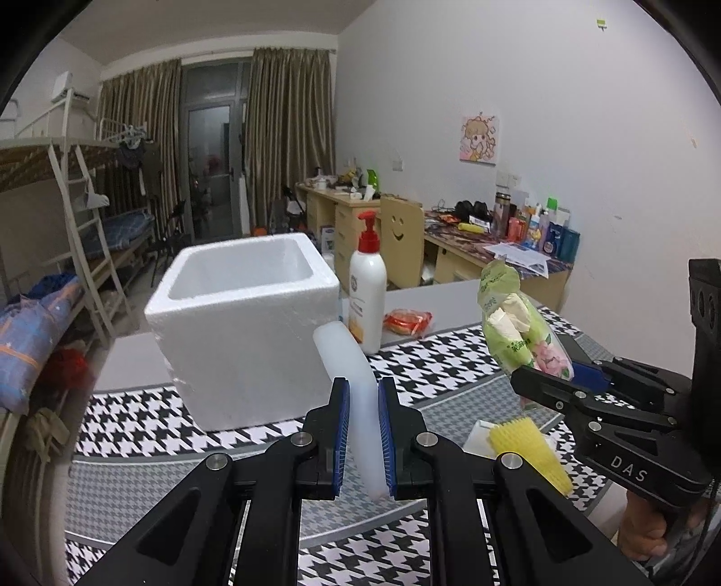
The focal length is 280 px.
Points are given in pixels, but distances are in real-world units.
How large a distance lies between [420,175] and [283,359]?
202.3cm

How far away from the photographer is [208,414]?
0.247 m

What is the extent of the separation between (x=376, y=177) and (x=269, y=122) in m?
1.782

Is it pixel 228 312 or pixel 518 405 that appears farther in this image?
pixel 518 405

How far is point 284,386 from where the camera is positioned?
26.3 centimetres

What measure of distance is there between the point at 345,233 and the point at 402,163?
0.808 m

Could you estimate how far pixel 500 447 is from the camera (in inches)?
9.65

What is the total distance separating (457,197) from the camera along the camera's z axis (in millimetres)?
1602

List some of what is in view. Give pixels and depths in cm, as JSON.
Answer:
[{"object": "soft white curved strip", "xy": [356, 383], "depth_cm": 12.7}, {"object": "houndstooth cloth", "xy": [451, 361], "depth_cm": 39.8}, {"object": "yellow ridged sponge", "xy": [527, 446], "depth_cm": 24.2}, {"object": "tissue pack", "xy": [518, 325], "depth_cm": 15.2}, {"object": "white foam box", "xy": [244, 325], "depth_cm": 21.4}, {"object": "red packet", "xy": [408, 321], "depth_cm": 44.7}]

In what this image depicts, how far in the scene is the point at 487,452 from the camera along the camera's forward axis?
0.255 m

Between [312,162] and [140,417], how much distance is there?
374.6 cm

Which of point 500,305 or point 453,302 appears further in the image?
point 453,302

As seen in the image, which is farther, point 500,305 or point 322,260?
point 322,260

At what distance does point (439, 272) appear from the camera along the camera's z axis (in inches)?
43.32

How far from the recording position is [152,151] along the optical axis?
6.824 feet

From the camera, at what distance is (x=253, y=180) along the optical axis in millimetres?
3073

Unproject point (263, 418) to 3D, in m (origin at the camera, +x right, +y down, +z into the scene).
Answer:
(-0.109, 0.115, 0.276)

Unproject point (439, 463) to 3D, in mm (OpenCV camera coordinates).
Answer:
(22, 42, 67)
